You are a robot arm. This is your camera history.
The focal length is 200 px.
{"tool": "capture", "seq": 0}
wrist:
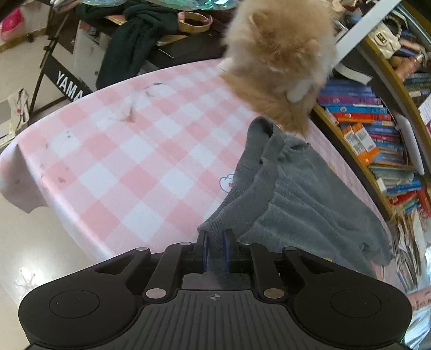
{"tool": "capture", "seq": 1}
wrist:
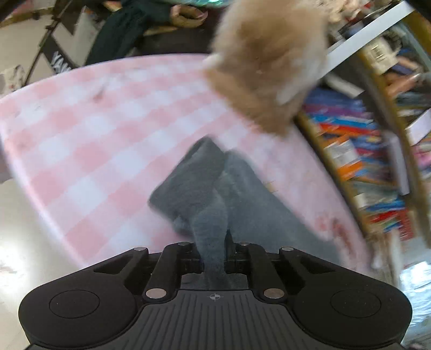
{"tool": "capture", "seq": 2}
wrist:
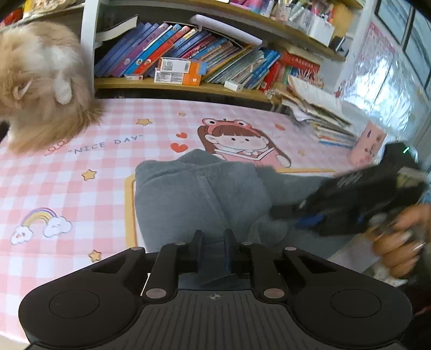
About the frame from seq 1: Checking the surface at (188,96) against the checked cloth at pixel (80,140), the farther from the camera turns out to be the surface at (188,96).
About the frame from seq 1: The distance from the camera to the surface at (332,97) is 51.2 centimeters.
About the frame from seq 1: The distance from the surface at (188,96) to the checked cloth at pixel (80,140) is 16.2 centimeters.
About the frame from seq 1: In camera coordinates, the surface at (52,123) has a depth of 11.3 centimeters.
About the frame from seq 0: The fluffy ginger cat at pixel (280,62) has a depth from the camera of 29.6 centimeters.
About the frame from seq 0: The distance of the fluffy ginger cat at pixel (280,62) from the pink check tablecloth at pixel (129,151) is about 29.8 centimeters.
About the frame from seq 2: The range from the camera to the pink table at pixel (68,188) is 23.9 centimeters.
